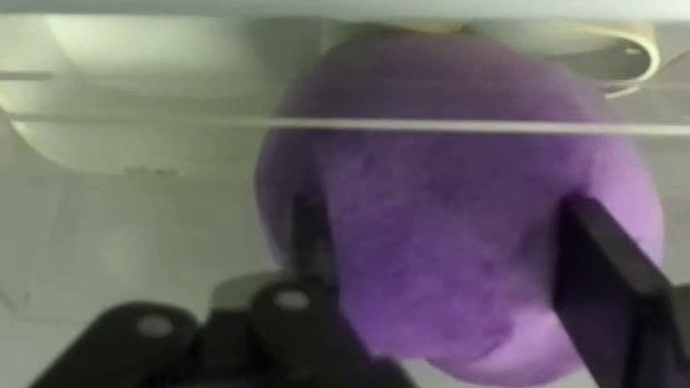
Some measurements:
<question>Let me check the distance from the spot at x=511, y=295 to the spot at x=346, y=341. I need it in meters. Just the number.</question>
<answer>0.06</answer>
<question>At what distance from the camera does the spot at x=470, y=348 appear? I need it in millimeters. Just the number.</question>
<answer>170</answer>
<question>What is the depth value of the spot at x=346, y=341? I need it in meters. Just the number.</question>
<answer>0.12</answer>
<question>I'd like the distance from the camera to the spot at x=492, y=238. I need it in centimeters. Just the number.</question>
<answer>17</answer>
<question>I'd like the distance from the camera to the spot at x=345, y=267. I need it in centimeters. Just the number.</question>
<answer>17</answer>
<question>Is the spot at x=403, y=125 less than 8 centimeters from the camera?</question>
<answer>No</answer>
